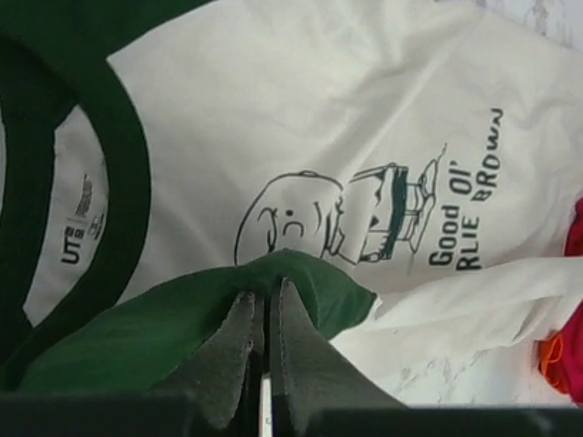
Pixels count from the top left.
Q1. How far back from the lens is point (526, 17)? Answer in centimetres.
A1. 53.7 cm

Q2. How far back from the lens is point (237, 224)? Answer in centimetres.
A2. 36.7 cm

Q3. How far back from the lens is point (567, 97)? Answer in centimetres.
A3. 59.4 cm

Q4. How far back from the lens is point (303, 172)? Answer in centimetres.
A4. 39.3 cm

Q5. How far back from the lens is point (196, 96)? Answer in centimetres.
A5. 32.8 cm

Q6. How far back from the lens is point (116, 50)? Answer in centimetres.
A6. 29.2 cm

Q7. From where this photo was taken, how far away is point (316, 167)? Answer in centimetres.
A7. 39.9 cm

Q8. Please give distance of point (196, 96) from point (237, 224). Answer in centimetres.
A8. 8.8 cm

